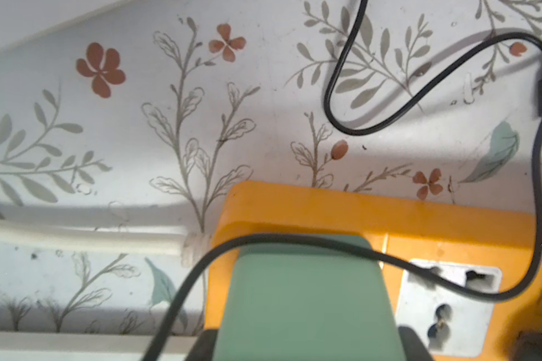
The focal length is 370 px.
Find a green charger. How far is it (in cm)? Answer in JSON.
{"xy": [307, 337], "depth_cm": 7.6}
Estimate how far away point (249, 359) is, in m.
0.071
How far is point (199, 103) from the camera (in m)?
0.131
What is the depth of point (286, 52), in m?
0.128
